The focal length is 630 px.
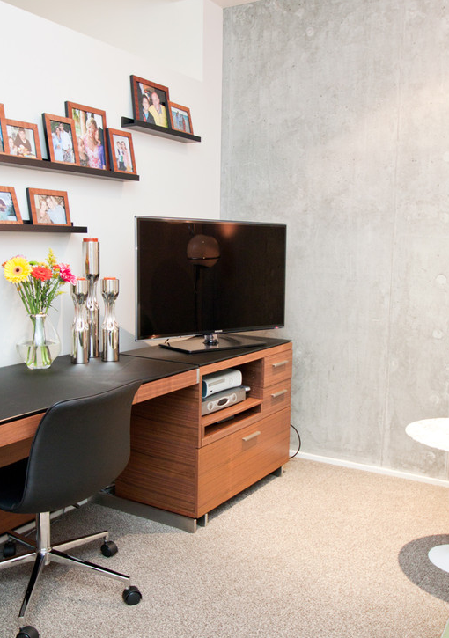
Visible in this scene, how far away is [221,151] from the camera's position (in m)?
3.98

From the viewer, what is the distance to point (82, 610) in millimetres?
2154

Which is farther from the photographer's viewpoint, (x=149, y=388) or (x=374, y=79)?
(x=374, y=79)

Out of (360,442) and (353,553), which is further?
(360,442)

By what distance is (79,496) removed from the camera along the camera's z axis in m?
2.06

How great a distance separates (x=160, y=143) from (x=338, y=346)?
1.53 meters

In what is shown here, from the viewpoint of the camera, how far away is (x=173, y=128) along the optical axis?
3.43 m

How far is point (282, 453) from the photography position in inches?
137

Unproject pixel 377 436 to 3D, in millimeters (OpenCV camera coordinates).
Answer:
(872, 674, 3589)

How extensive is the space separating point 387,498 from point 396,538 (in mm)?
449

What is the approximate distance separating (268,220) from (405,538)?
77.6 inches

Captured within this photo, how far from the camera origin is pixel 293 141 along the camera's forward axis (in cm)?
372

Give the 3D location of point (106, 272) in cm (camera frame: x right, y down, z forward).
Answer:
(-59, -23, 314)

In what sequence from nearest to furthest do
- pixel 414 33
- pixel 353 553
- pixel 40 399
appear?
pixel 40 399, pixel 353 553, pixel 414 33

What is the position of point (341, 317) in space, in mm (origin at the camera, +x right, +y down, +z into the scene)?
(675, -10, 3648)

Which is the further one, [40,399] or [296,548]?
[296,548]

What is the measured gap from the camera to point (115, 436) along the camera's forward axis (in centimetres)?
213

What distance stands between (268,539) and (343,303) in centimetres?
148

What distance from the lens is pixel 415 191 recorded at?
11.1 feet

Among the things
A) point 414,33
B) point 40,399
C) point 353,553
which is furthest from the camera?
point 414,33

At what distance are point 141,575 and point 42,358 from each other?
0.94m

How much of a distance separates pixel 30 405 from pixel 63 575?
81cm

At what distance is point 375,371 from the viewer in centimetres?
356
